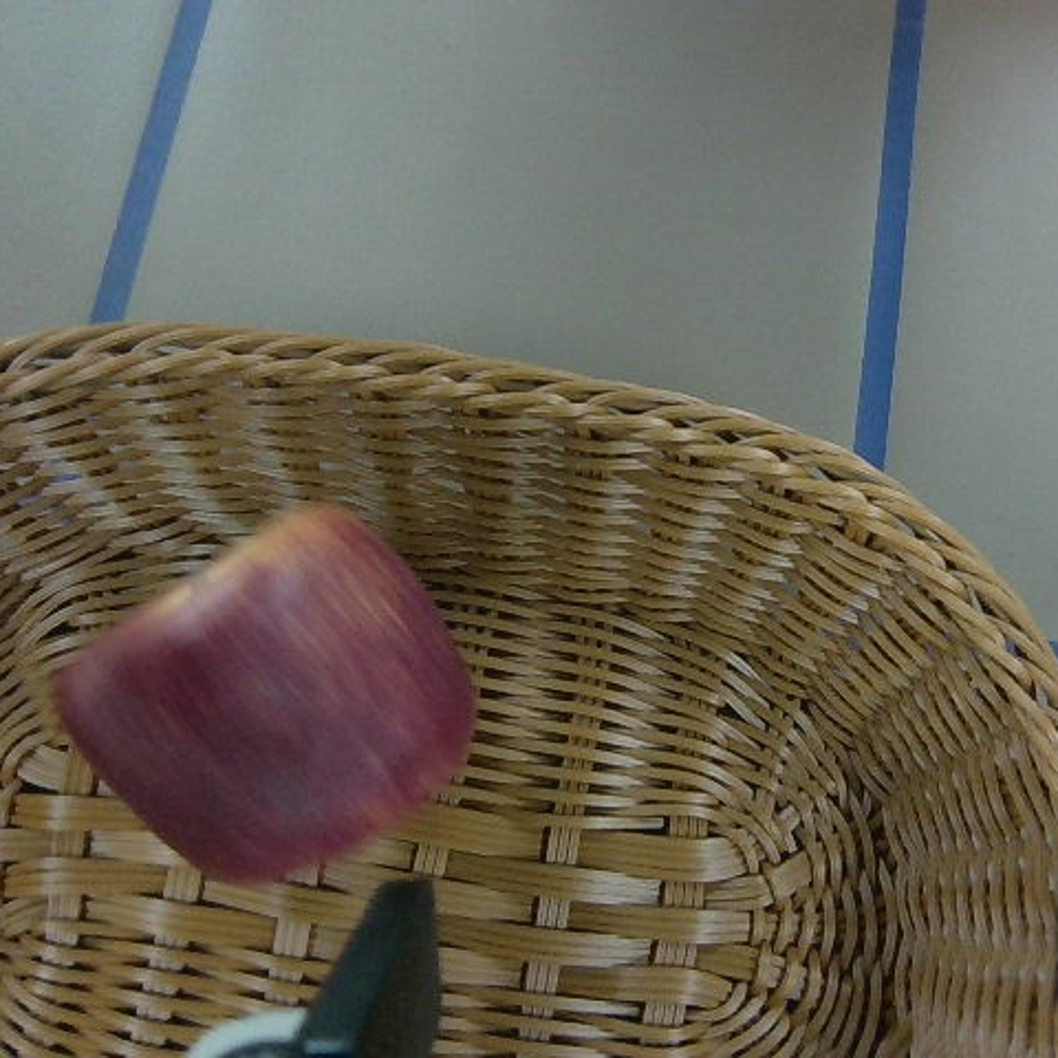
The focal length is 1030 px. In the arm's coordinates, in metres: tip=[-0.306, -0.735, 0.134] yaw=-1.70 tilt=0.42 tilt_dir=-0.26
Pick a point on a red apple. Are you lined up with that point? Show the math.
Red apple: pixel (263, 691)
Spot straight below the gripper: (690, 879)
Offset right in the picture ≈ -0.094 m
Offset up in the picture ≈ 0.041 m
Picture right, in the arm's axes = (cos(yaw), sin(yaw)) = (cos(-1.70), sin(-1.70)) = (-0.129, -0.992)
Picture up, in the arm's axes = (-sin(yaw), cos(yaw)) = (0.992, -0.129)
Move = offset right · picture right + offset up · picture up = -0.094 · (-0.129, -0.992) + 0.041 · (0.992, -0.129) = (0.053, 0.088) m
Target = tip + move = (-0.306, -0.735) + (0.053, 0.088) = (-0.253, -0.647) m
Distance to move = √(0.053² + 0.088²) = 0.103 m
Lined up (within 0.02 m)? 0.103 ≥ 0.02, so no
